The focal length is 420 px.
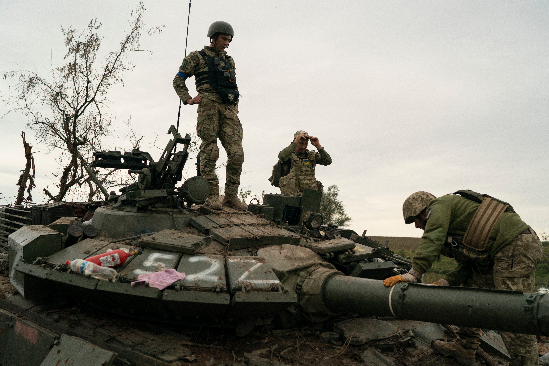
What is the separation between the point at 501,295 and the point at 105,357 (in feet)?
12.0

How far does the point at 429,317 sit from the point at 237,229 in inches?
110

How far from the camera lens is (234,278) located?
4.45 meters

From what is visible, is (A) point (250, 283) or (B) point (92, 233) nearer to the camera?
(A) point (250, 283)

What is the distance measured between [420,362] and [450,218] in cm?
167

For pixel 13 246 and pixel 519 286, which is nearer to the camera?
pixel 519 286

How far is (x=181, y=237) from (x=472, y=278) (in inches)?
148

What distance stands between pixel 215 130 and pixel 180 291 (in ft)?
11.8

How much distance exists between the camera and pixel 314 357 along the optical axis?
447 cm

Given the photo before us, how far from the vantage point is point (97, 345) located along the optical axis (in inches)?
175

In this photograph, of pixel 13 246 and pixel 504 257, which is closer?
pixel 504 257

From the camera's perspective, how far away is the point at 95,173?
45.5 feet

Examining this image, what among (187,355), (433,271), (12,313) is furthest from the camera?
(433,271)

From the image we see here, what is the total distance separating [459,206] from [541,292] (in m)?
1.50

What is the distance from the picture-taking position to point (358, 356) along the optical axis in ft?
15.0

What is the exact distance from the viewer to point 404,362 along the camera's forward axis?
4.65 metres

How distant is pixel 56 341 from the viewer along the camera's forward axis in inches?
180

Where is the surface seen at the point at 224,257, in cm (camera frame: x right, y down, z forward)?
(-58, 87, 492)

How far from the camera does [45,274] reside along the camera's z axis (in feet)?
15.6

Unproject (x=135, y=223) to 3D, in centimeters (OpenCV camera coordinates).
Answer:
(-191, 55, 580)

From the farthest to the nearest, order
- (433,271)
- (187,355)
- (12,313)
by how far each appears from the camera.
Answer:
(433,271), (12,313), (187,355)

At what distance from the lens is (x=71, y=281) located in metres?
4.52

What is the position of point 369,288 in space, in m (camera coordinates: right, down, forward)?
(1.00, 1.10, 4.42)
